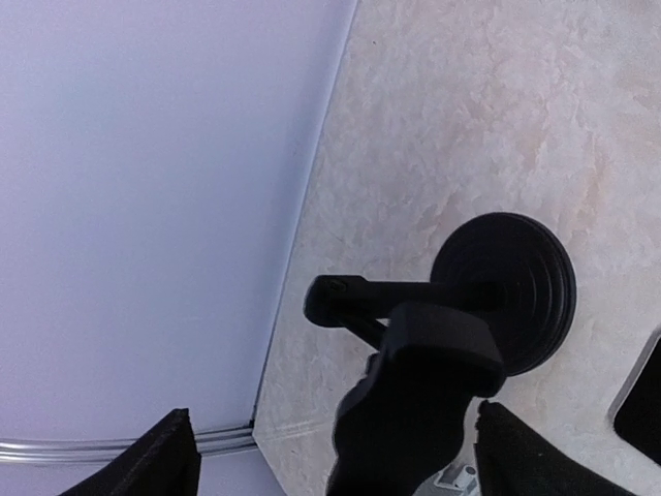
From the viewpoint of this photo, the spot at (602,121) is 17.4 centimetres away.
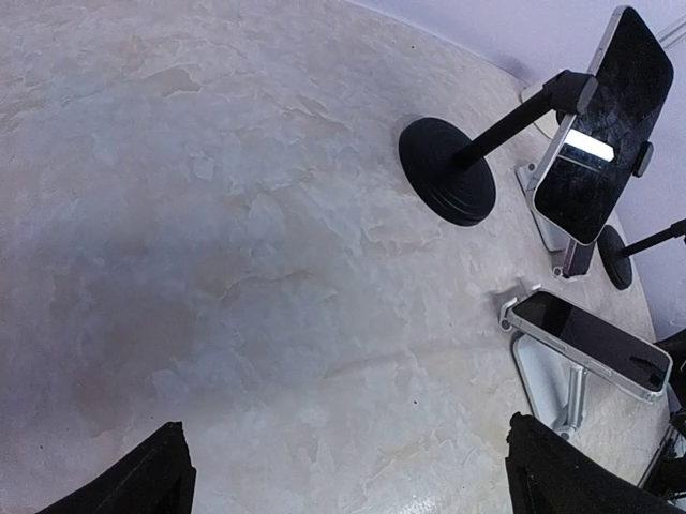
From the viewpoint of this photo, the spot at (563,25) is 49.7 centimetres away.
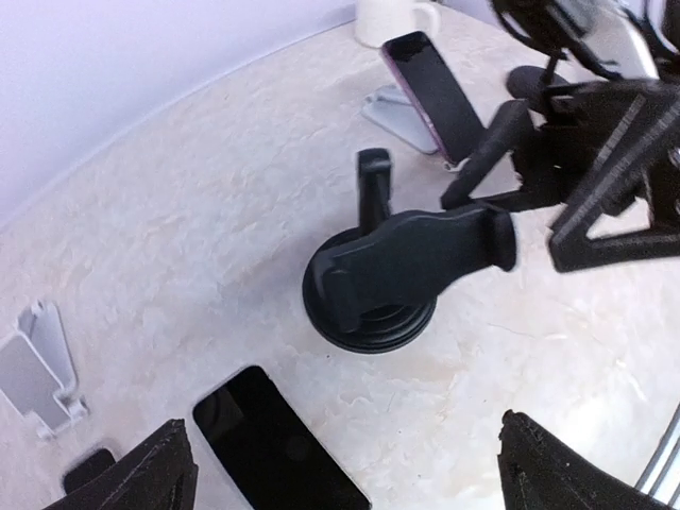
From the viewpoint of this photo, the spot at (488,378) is 26.7 centimetres away.
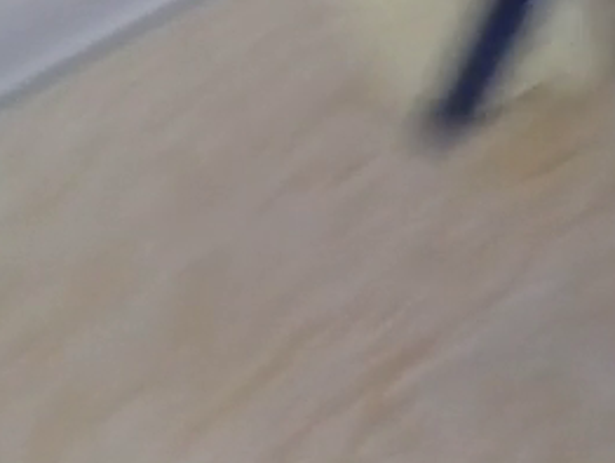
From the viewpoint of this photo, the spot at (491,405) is 39.6 centimetres away.
